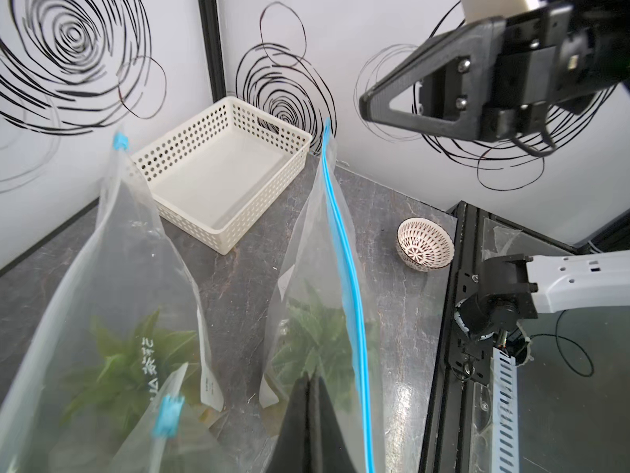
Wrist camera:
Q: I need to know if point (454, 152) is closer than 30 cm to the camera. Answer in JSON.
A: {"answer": false}
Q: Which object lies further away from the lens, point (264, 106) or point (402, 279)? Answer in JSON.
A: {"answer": "point (264, 106)"}
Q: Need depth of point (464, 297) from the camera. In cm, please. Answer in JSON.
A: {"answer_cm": 52.0}
